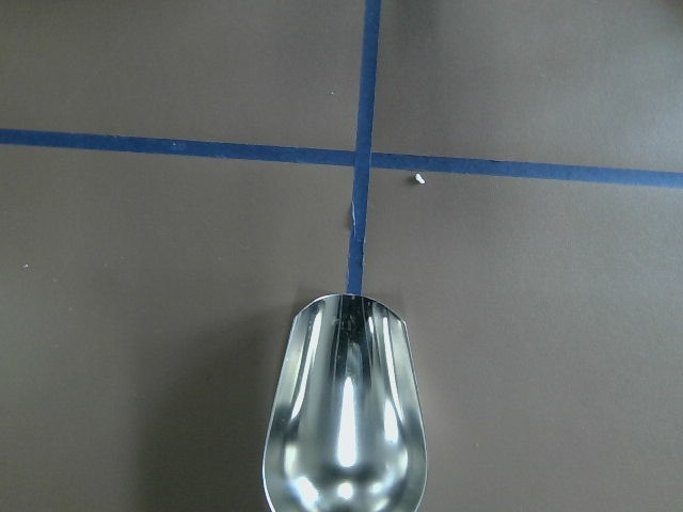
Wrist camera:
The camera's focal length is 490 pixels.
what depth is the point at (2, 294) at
Roughly 12.6 inches.
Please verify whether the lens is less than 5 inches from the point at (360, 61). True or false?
False.
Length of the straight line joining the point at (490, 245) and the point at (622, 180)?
Roughly 3.9 inches.
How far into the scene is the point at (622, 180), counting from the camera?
Roughly 12.9 inches.
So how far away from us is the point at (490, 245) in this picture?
Roughly 12.8 inches.
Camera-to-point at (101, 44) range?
Roughly 12.5 inches.
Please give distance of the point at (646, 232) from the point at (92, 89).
Roughly 14.8 inches.
